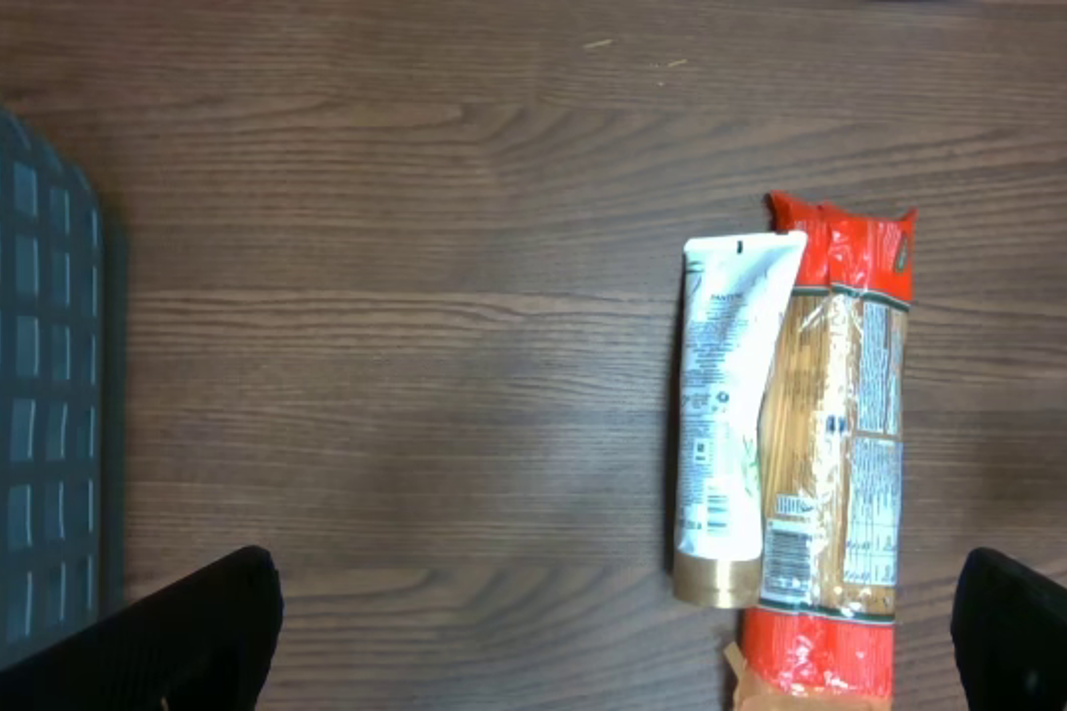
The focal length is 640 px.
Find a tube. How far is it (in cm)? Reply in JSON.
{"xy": [741, 267], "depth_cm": 37.3}
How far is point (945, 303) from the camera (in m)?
0.416
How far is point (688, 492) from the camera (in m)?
0.346
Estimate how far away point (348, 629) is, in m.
0.362
